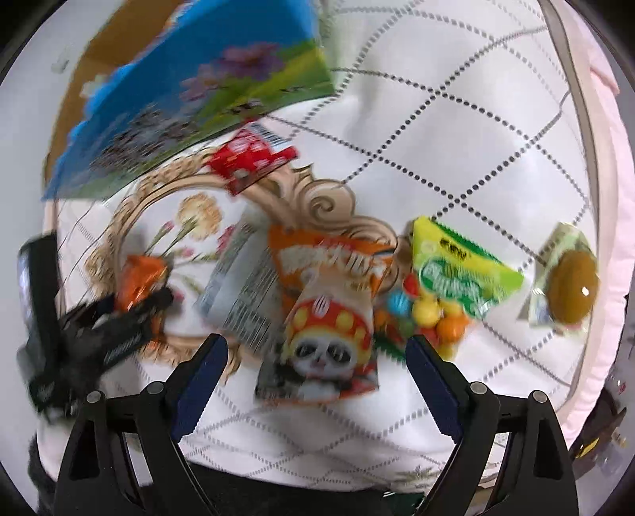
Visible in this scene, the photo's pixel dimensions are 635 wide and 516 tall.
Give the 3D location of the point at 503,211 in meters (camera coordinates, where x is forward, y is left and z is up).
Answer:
(0.099, -0.098, 0.030)

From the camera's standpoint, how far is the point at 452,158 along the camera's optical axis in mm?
111

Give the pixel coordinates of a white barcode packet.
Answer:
(242,294)

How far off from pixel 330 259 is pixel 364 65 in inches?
5.01

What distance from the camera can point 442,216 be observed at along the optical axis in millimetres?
125

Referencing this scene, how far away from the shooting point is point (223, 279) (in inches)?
6.48

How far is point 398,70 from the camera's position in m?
0.107

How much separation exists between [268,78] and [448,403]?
0.178 meters

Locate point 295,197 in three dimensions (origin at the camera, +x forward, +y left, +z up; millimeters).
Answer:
(151, 13, 44)

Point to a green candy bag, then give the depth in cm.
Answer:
(460,274), 11.7 cm

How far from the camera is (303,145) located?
0.483 ft

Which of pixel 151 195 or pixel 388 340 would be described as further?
pixel 151 195

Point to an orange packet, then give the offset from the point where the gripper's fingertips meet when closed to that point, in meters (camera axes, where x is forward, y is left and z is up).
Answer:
(330, 258), offset (0.014, -0.006, 0.042)

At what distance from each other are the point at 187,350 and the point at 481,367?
20.9cm

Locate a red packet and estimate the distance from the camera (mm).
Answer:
[254, 159], 156 mm

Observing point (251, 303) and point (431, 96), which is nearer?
point (431, 96)

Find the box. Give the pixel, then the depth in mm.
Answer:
(191, 95), 107 mm

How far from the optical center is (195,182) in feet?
0.564

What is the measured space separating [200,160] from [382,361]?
0.197 m

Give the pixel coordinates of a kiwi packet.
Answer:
(568, 282)

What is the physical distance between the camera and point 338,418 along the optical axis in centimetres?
13.3

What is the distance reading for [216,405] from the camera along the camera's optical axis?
0.157 meters

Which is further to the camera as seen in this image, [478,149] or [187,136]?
[187,136]
